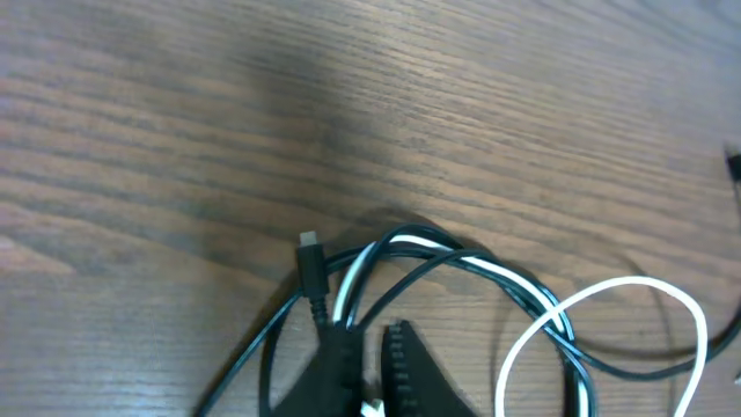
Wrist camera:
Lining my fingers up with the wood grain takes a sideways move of 6.9 cm to the left.
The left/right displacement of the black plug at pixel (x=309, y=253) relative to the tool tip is 2.7 cm to the left.
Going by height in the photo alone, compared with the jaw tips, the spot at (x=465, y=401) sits lower.
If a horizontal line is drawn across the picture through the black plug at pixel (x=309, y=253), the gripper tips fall below it.
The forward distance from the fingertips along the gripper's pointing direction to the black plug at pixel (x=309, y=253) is 6.9 cm.
